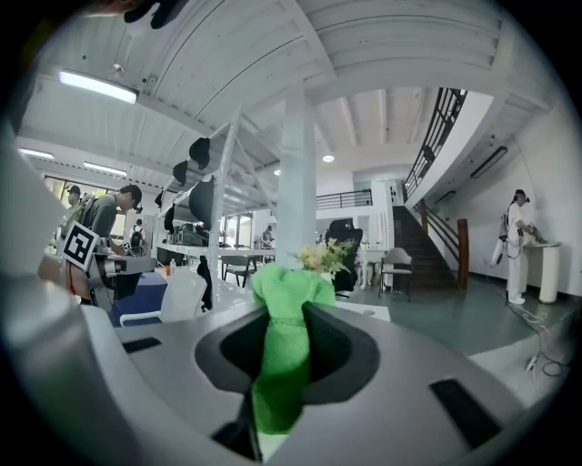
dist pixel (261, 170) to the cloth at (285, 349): 57.7 in
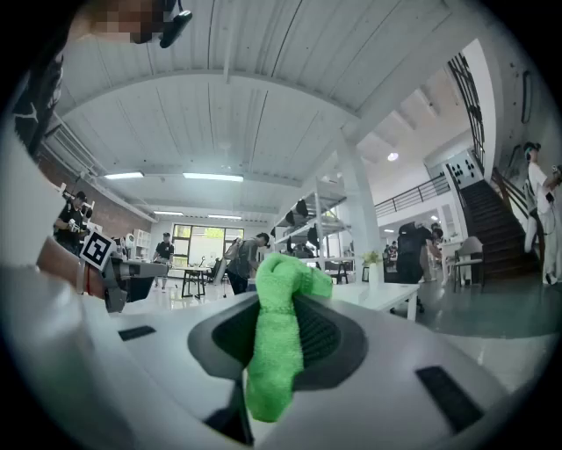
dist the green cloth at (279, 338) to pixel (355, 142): 90.9 in
